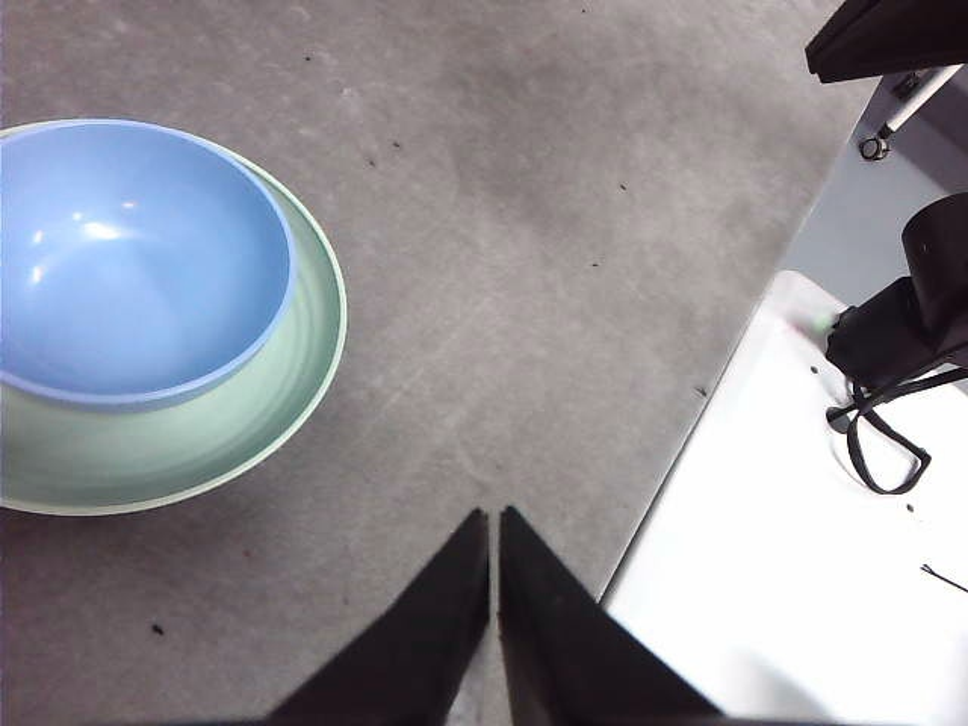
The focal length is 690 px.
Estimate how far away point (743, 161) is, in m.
0.561
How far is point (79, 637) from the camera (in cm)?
26.4
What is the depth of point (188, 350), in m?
0.297
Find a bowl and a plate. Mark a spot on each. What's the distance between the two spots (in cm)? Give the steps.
Bowl: pixel (136, 257), depth ≈ 30.4 cm
Plate: pixel (226, 439), depth ≈ 28.3 cm
Gap in the image plane ≈ 9.1 cm
Depth gap = 30.4 − 28.3 = 2.1 cm
Distance = √(gap in the image plane² + depth gap²) = √(9.1² + 2.1²) = 9.3 cm
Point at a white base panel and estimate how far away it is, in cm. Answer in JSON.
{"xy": [757, 561], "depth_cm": 38.8}
